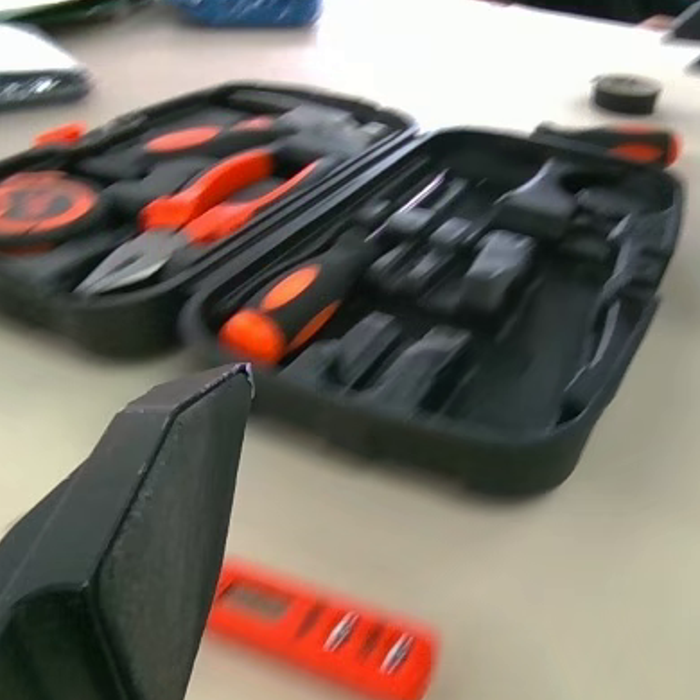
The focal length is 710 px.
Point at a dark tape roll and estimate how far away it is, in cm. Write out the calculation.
Location: (627, 92)
Opposite edges: (591, 91), (657, 99)
Span in the image = sqrt((657 - 591)^2 + (99 - 91)^2) = 66 px
Physical span: about 4.9 cm
Distance from the camera = focal length * physical span / span in the image = 710 * 4.9 / 66 = 52.7 cm
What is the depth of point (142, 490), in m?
0.067
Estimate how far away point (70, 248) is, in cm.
27.1
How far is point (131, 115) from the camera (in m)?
0.374
